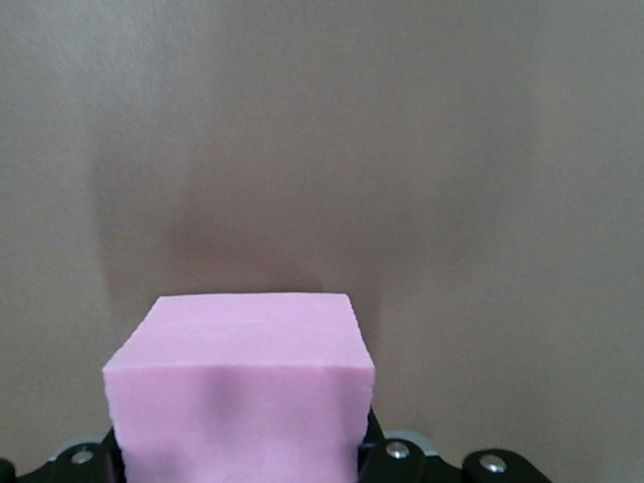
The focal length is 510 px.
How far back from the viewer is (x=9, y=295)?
0.534 feet

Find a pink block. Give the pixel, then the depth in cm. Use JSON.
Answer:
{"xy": [241, 404], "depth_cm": 11.9}

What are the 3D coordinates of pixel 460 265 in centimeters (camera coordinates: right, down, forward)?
(4.8, 0.8, 18.3)

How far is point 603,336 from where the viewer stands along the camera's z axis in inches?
7.72

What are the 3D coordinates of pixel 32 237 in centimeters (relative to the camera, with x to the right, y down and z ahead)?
(-9.5, -0.1, 16.0)

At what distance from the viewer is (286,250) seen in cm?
17.3

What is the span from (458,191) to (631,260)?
7.0cm

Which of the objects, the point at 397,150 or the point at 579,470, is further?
the point at 579,470

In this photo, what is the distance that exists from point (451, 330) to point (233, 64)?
11.8 cm

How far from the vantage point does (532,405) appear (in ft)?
0.650

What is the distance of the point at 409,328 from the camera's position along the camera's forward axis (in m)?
0.185

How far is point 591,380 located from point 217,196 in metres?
0.153

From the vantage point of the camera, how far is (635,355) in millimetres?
199

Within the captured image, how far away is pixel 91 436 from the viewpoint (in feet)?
0.568

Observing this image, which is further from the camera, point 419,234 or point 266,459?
point 419,234

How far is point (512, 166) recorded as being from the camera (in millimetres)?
178

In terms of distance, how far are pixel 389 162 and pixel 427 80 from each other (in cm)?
2.9

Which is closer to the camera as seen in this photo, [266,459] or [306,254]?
[266,459]
